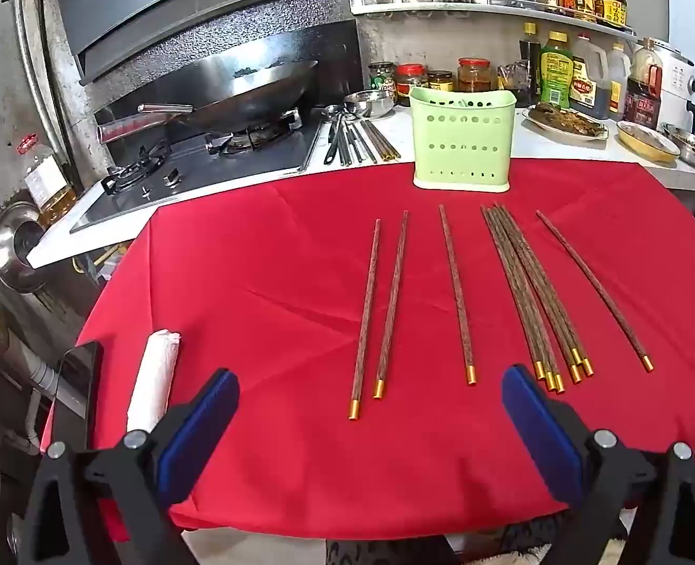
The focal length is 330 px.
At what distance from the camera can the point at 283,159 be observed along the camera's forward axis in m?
0.593

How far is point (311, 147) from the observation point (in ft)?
2.030

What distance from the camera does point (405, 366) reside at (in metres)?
0.263

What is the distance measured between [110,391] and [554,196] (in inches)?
24.97

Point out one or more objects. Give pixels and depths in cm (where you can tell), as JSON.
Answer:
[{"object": "wok", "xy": [244, 89]}, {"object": "rolled white cloth", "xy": [154, 379], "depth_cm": 25.8}, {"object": "green perforated utensil holder", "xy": [463, 139], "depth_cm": 37.8}, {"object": "phone", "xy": [81, 387]}, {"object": "red tablecloth", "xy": [276, 326], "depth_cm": 31.6}]

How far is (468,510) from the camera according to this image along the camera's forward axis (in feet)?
0.561

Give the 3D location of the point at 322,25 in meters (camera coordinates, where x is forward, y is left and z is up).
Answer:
(0.664, 0.081, 0.681)

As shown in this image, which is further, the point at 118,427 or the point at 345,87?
the point at 345,87

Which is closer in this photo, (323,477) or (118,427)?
(323,477)

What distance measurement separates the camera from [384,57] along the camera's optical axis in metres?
0.728

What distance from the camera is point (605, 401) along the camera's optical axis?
19.4 centimetres

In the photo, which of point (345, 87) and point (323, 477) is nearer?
point (323, 477)

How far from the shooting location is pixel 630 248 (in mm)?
298

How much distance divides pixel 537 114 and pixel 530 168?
0.875ft

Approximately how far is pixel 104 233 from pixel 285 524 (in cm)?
73.8

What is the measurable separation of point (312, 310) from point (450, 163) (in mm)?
274

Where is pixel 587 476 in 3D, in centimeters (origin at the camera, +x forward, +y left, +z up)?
(5.1, -5.6, -4.6)

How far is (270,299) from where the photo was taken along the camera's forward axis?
345 mm
